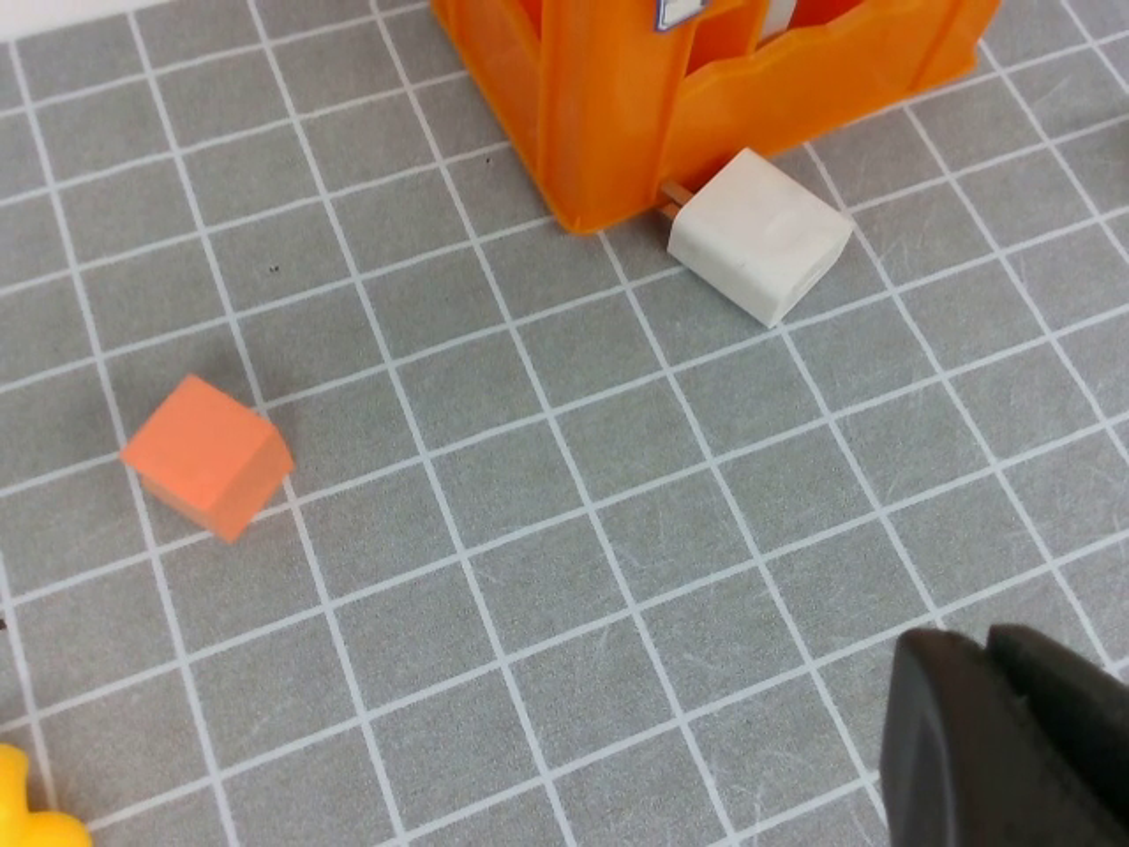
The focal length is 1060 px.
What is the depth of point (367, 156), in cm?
44.4
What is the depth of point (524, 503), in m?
0.39
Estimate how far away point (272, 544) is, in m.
0.38
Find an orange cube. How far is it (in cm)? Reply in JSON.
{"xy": [205, 454], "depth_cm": 34.8}
